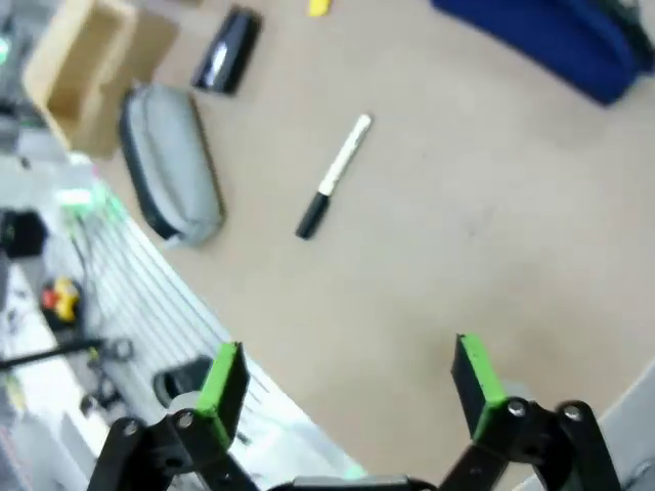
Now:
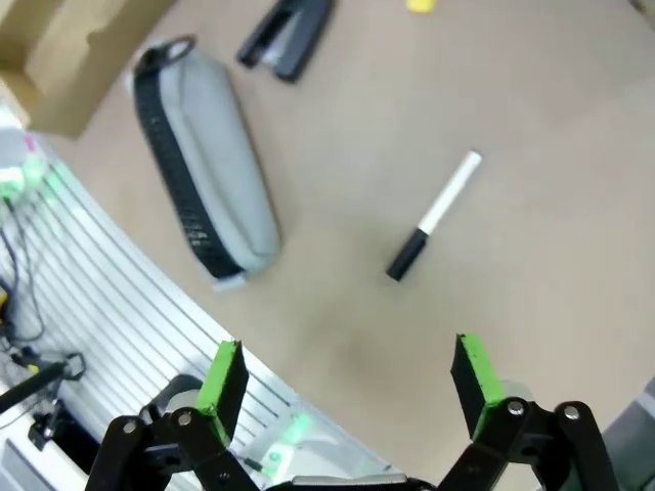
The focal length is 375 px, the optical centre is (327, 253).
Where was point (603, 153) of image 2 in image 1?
[511, 88]
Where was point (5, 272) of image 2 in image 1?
[78, 274]
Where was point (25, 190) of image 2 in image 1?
[94, 210]
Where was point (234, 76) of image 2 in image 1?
[195, 99]
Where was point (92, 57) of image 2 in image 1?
[106, 100]
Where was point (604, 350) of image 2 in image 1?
[560, 316]
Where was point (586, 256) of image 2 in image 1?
[508, 200]
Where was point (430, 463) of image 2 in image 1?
[366, 437]
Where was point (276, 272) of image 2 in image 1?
[224, 241]
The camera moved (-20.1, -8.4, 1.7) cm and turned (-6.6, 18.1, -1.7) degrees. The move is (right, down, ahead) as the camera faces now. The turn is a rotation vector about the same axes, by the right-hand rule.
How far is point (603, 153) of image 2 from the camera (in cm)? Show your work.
In image 1: (511, 88)
Lens distortion: too large to triangulate
Depth by eye ≈ 29.6 cm
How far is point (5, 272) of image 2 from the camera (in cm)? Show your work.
In image 1: (78, 274)
Lens distortion: too large to triangulate
Depth by eye ≈ 56.4 cm
